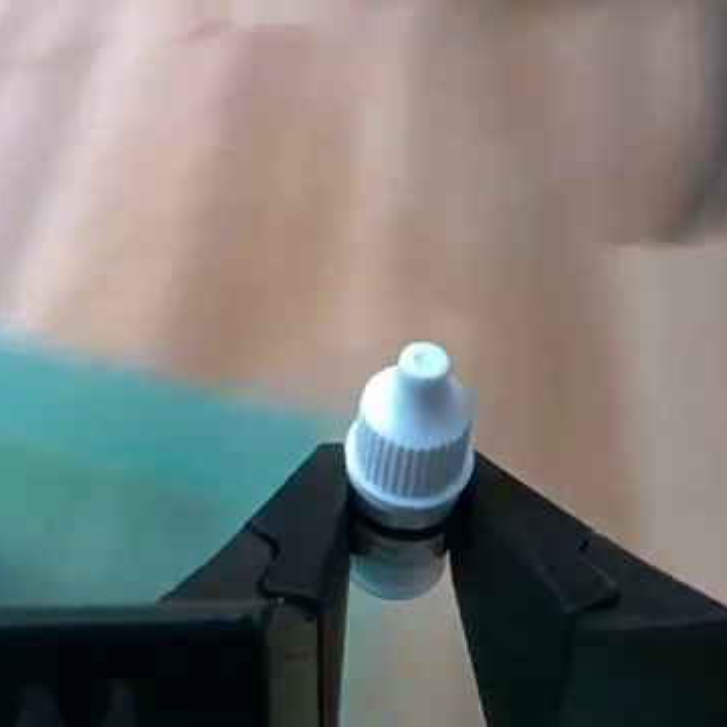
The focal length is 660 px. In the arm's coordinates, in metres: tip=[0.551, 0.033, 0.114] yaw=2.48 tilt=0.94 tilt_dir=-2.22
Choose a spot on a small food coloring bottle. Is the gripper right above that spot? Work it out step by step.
Small food coloring bottle: at (408, 455)
Where the gripper would land: (414, 484)
Error right in the image ≈ -0.002 m
Error up in the image ≈ -0.008 m (as if seen from straight overhead; perspective puts the point's pixel above the landing spot)
Image right, in the arm's axes = (cos(yaw), sin(yaw)) = (cos(2.48), sin(2.48)) = (-0.789, 0.614)
Image up, in the arm's axes = (-sin(yaw), cos(yaw)) = (-0.614, -0.789)
Move = error right · image right + error up · image up = -0.002 · (-0.789, 0.614) + (-0.008) · (-0.614, -0.789) = (0.006, 0.005) m
Goal = tip + move = (0.551, 0.033) + (0.006, 0.005) = (0.557, 0.038) m
Distance to move = √(0.006² + 0.005²) = 0.008 m
Lined up (within 0.02 m)? 0.008 < 0.02, so yes
